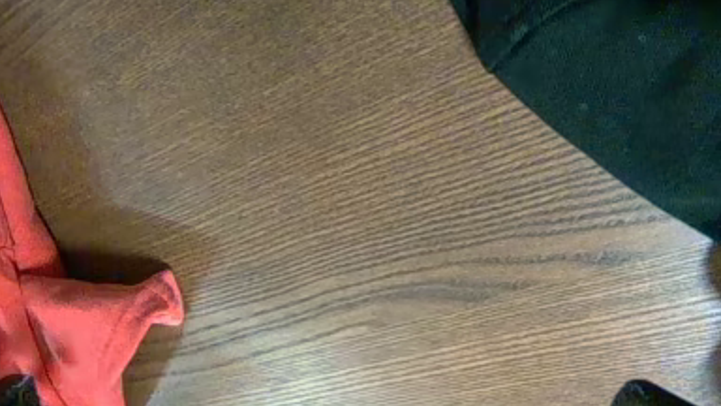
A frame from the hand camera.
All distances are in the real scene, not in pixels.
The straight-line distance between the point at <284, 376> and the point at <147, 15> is 6.7 inches.
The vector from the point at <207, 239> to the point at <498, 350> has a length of 5.1 inches.
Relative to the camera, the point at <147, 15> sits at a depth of 9.1 inches.
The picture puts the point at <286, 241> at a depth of 10.0 inches.
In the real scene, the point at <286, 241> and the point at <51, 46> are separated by 5.1 inches, point to point.
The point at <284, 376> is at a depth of 11.2 inches.
